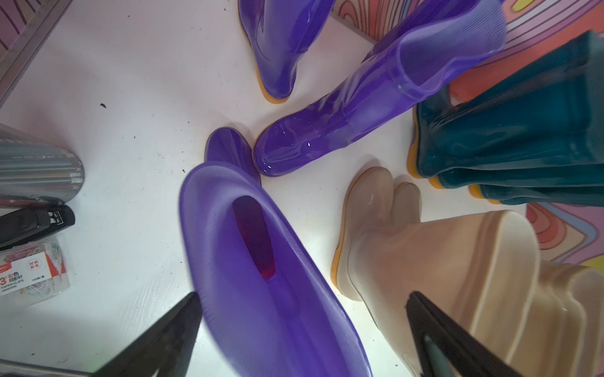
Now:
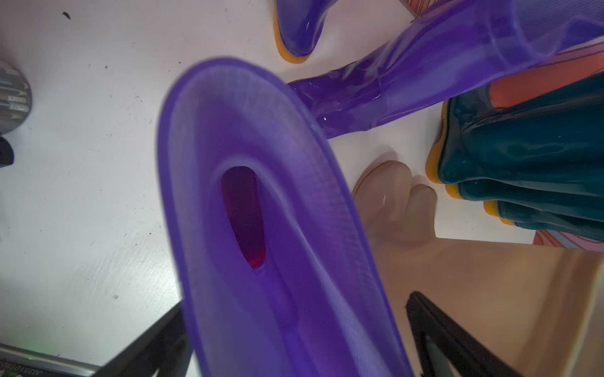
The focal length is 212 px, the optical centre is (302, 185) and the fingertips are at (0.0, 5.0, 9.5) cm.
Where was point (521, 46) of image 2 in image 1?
[414, 89]
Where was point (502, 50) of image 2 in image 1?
[407, 91]
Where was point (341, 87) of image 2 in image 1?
[317, 118]
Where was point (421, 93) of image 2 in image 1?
[377, 114]
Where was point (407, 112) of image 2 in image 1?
[373, 128]
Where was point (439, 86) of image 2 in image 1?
[386, 110]
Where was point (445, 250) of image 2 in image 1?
[416, 233]
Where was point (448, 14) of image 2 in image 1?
[373, 67]
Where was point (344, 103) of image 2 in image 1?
[321, 130]
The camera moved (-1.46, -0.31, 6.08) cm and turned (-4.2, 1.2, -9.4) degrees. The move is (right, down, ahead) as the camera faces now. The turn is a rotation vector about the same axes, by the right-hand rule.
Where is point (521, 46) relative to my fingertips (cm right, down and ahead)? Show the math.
Match in image 1: (414, 89)
Lens distortion: small
Without the rotation = (414, 89) rotated by (4.2, -1.2, 9.4) degrees = (428, 91)
Disparity in x = 428 - 521 = -93 px
Pixels from centre = 428 - 302 = 126 px
Depth = (focal length * move right - pixels from centre * move ahead) / disparity = (212 * (-1.46) - 126 * 6.08) / (-93) = (-309.52 - 766.08) / (-93) = -1075.6 / (-93) = 11.6 cm
Right of the camera ~ 12.0 cm
Down from the camera ~ -7.2 cm
From the fingertips = (right, down, depth) - fingertips = (12.0, -7.2, 11.6) - (0.0, 5.0, 9.5) = (12.0, -12.2, 2.1) cm
Would the fingertips close on that exact spot? no
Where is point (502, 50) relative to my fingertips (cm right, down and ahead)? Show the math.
Match in image 1: (407, 91)
Lens distortion: small
Without the rotation = (407, 91) rotated by (4.2, -1.2, 9.4) degrees = (420, 92)
Disparity in x = 420 - 502 = -82 px
Pixels from centre = 420 - 302 = 118 px
Depth = (focal length * move right - pixels from centre * move ahead) / disparity = (212 * (-1.46) - 118 * 6.08) / (-82) = (-309.52 - 717.44) / (-82) = -1026.96 / (-82) = 12.5 cm
Right of the camera ~ 11.9 cm
Down from the camera ~ -7.5 cm
From the fingertips = (right, down, depth) - fingertips = (11.9, -7.5, 12.5) - (0.0, 5.0, 9.5) = (11.9, -12.5, 3.0) cm
Would the fingertips close on that exact spot? no
